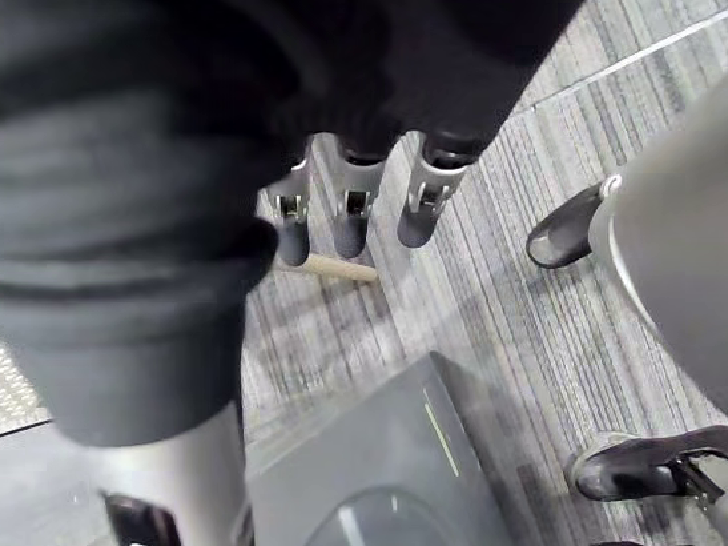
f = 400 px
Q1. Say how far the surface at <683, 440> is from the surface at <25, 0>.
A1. Approximately 0.628 meters.

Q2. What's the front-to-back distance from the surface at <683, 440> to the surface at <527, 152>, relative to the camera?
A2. The surface at <527, 152> is farther by 0.125 meters.

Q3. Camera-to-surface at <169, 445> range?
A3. I'd estimate 0.058 meters.

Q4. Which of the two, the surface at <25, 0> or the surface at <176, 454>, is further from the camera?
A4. It's the surface at <176, 454>.

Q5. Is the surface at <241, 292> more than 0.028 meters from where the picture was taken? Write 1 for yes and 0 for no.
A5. 1

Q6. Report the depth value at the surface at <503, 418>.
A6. 0.611 meters from the camera.

